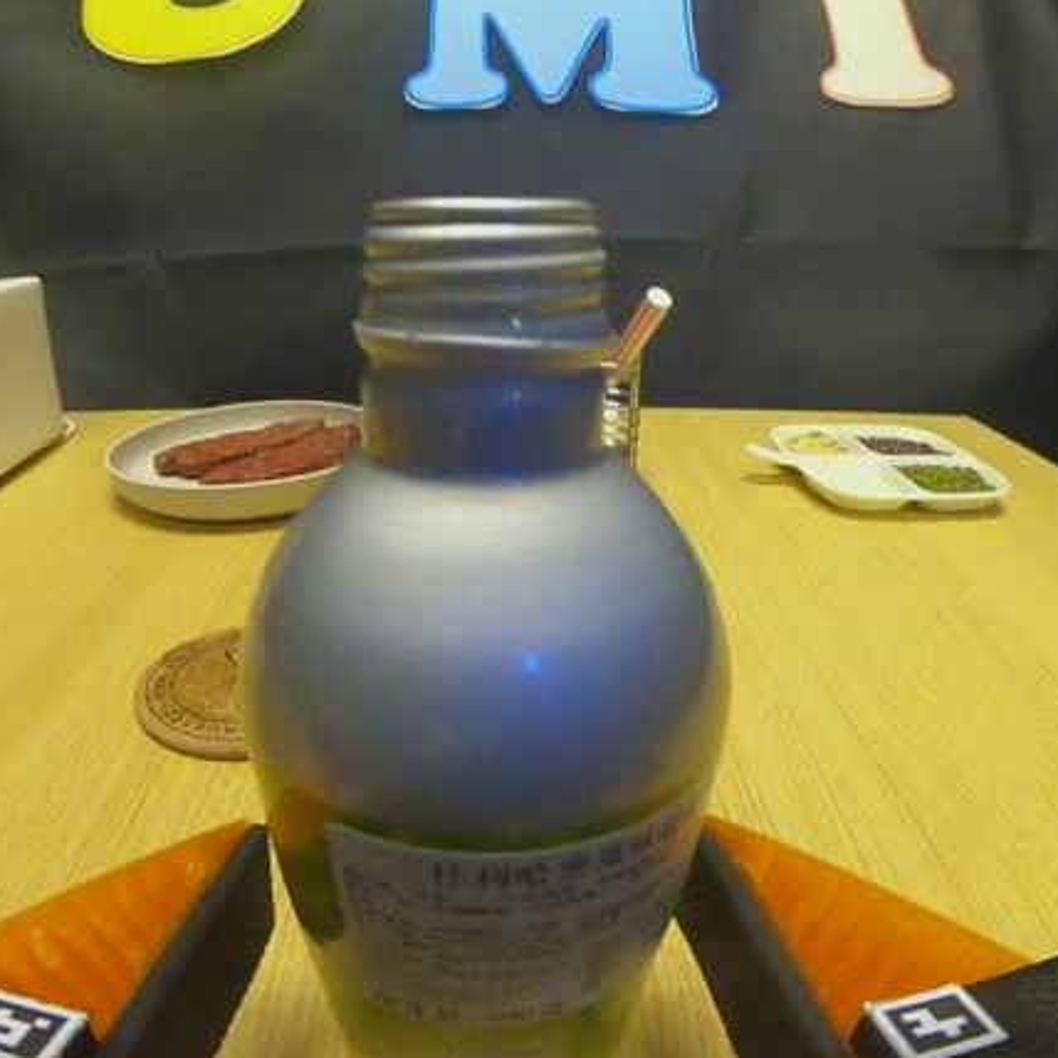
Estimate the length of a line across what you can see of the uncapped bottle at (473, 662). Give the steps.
Actual size ~ 5.9 cm
Opposite edges: (243, 662), (725, 662)
Size in the image = 725 - 243 = 482 px
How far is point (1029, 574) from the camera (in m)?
0.349
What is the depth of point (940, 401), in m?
0.717
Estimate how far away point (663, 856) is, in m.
0.100
